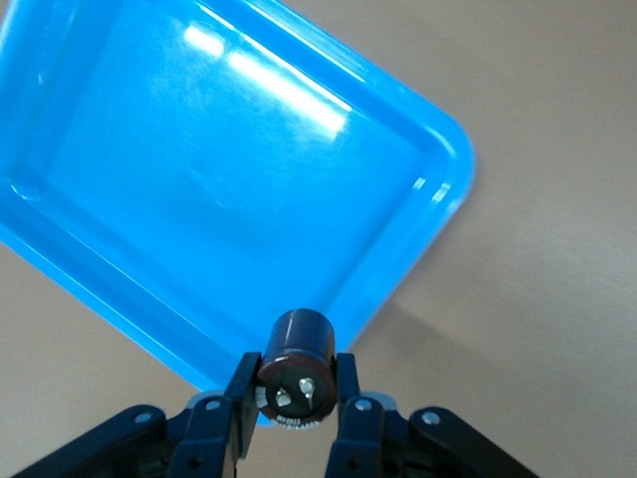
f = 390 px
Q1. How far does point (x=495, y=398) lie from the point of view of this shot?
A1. around 28.7 centimeters

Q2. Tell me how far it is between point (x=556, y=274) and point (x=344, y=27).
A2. around 22.1 centimeters

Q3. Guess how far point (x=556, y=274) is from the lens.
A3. around 26.3 centimeters

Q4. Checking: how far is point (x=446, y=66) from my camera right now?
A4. around 25.1 centimeters

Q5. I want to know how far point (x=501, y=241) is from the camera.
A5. around 26.5 centimeters

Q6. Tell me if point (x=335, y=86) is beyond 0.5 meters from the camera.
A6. no

